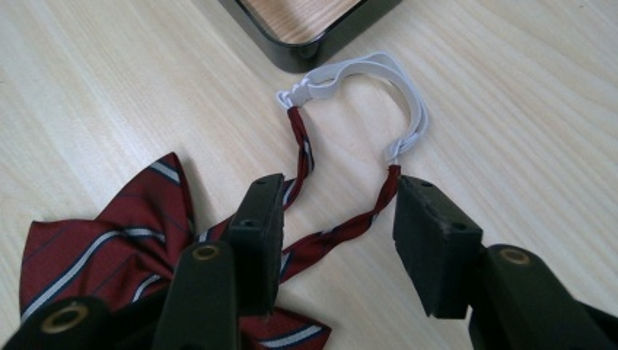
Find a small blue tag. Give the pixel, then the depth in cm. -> Not in view.
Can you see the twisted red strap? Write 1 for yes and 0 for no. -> 1
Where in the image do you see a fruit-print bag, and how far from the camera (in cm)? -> No fruit-print bag in view.
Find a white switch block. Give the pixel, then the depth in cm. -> No white switch block visible.
